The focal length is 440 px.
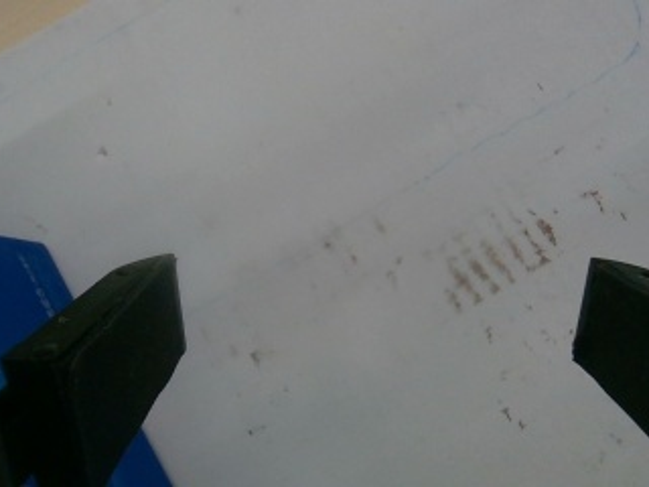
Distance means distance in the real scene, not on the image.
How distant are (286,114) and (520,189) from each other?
14.4 centimetres

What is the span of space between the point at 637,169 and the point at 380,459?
0.221 meters

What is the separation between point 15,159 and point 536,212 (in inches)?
12.48

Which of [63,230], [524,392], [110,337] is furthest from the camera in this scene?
[63,230]

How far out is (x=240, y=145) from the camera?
0.266 m

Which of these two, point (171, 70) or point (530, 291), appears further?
point (171, 70)

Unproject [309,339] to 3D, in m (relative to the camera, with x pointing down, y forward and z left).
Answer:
(0.055, 0.253, 0.009)

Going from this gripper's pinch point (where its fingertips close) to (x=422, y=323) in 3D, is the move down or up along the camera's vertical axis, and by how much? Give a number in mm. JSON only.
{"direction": "down", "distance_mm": 38}

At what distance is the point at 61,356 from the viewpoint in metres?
0.061

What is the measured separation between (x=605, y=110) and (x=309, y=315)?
209mm

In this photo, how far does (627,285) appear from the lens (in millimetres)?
76

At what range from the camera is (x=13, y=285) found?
0.734 ft

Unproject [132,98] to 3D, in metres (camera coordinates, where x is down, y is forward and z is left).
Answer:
(-0.090, 0.274, 0.118)

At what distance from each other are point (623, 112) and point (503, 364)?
16.1cm

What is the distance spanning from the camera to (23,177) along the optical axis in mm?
274

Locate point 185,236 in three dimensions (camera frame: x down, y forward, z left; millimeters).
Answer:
(-4, 263, 82)

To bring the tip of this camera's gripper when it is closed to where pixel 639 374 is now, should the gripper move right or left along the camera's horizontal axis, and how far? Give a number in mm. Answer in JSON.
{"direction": "right", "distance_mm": 43}

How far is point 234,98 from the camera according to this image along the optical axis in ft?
0.881

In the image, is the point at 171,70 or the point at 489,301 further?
the point at 171,70

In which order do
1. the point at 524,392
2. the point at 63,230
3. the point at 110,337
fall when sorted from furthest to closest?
1. the point at 63,230
2. the point at 524,392
3. the point at 110,337

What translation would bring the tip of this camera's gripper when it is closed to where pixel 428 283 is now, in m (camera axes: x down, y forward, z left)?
(0.015, 0.137, -0.048)

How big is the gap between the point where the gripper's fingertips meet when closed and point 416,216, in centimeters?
14.9

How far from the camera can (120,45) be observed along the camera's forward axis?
278 mm

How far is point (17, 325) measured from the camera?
210mm

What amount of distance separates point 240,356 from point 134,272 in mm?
177

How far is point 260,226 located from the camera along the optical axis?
0.854 feet

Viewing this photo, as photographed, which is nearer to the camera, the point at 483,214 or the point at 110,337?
the point at 110,337
